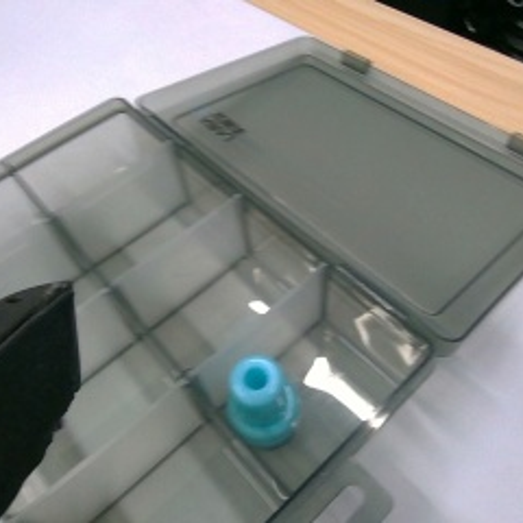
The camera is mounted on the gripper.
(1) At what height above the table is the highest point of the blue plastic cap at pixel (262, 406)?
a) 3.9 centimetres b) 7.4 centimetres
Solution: a
